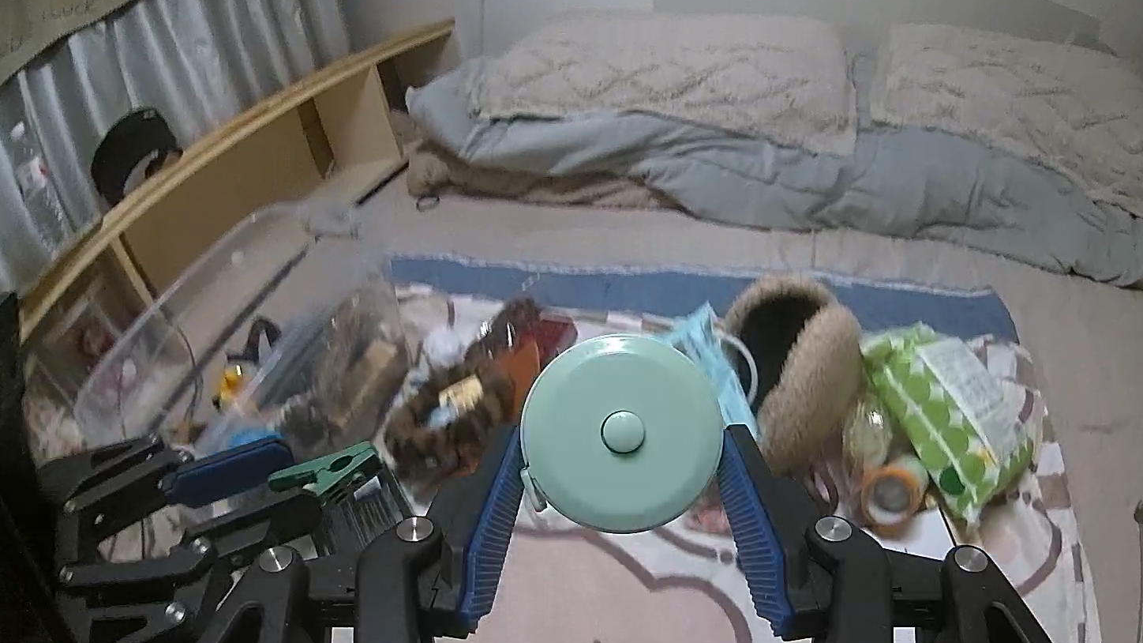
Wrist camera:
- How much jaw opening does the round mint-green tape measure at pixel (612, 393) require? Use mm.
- Around 49 mm across.
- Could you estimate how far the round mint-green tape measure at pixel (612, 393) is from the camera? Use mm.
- Depth: 116 mm.
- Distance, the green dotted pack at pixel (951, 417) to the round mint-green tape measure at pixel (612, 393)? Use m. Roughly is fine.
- About 0.33 m.
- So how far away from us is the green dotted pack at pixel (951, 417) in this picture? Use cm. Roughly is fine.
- Estimated at 31 cm.
